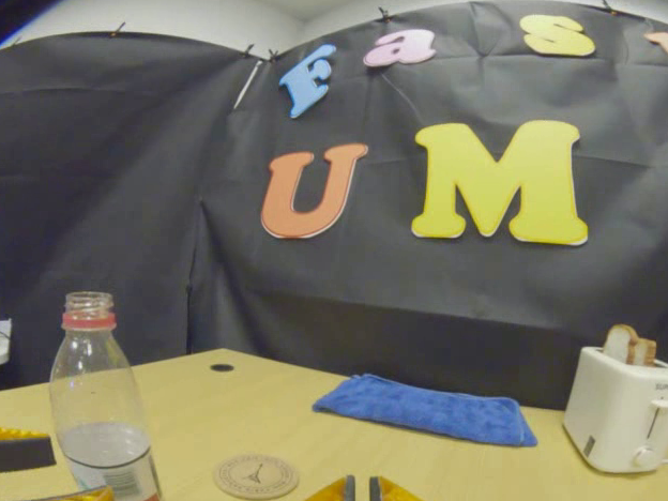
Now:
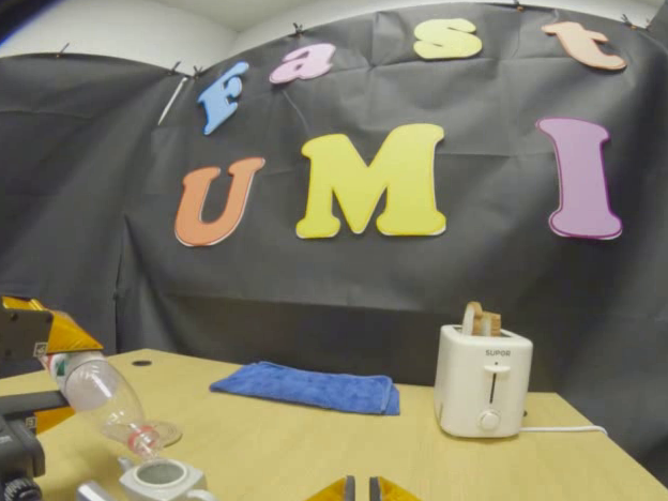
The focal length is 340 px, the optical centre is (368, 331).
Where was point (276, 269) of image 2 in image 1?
[385, 270]
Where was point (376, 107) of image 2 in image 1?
[495, 99]
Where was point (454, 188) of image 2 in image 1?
[591, 195]
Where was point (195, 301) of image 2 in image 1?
[285, 300]
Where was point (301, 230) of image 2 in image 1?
[418, 228]
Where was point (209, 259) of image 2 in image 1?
[303, 254]
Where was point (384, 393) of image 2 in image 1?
[518, 420]
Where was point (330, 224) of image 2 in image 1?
[453, 223]
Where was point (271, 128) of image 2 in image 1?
[372, 114]
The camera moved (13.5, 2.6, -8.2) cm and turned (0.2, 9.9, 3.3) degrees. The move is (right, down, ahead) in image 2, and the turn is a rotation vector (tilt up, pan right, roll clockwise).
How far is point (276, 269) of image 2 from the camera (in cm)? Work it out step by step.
Match in image 1: (385, 270)
Lens distortion: too large to triangulate
Depth by eye ~ 79.7 cm
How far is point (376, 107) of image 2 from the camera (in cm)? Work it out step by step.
Match in image 1: (495, 99)
Lens distortion: too large to triangulate
Depth by eye ~ 67.6 cm
